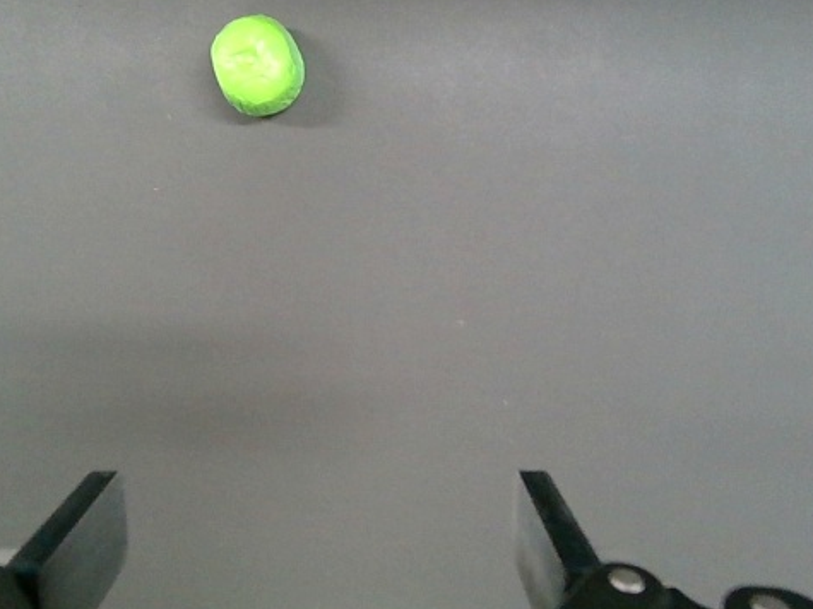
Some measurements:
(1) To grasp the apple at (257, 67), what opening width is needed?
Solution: 3 inches.
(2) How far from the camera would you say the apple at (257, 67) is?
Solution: 19 inches.
